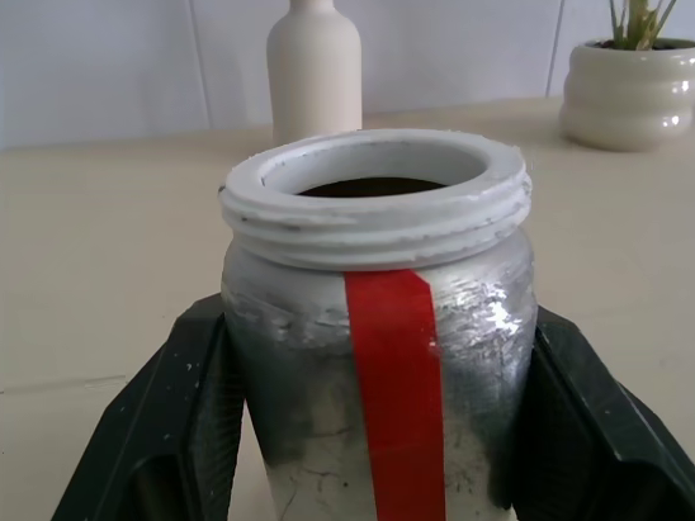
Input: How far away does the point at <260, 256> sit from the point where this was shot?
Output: 6.4 centimetres
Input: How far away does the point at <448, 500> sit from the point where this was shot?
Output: 6.9 centimetres
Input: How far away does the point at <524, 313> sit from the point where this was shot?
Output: 6.7 centimetres
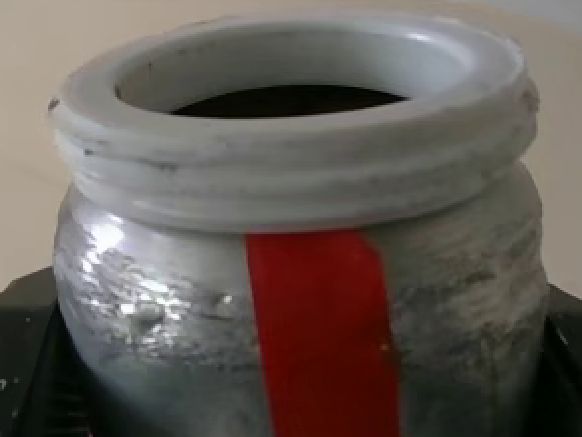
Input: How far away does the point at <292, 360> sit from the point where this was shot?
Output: 6.2 centimetres
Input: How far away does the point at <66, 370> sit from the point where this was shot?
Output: 7.5 centimetres
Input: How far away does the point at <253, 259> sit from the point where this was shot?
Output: 6.0 centimetres
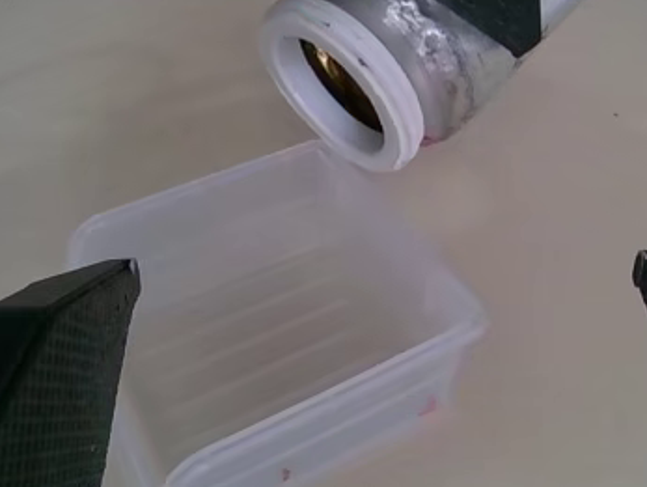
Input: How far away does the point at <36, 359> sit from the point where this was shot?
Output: 7.1 centimetres
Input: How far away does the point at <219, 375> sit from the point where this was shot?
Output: 24.7 centimetres
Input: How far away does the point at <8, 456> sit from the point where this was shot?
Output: 6.4 centimetres
